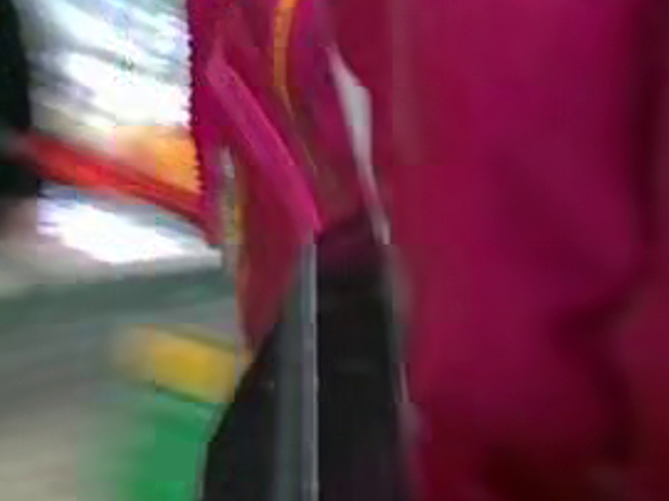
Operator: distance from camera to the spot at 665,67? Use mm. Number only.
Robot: 57
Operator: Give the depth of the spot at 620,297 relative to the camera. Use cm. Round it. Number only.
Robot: 6
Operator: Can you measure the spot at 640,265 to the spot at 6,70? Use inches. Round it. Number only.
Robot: 36
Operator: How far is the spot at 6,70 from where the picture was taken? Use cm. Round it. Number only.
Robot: 89
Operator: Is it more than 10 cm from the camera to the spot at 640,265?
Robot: no
